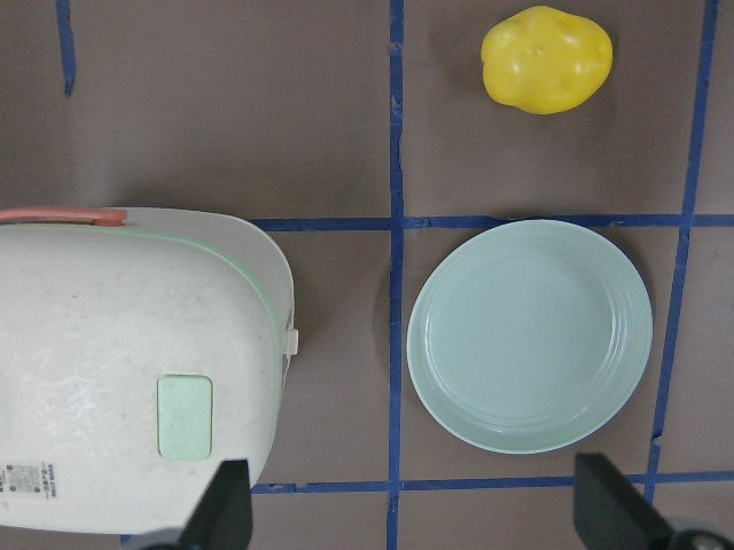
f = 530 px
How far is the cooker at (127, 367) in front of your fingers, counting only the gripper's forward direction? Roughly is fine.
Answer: About 94 mm
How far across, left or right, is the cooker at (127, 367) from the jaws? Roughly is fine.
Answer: 127 mm to the left
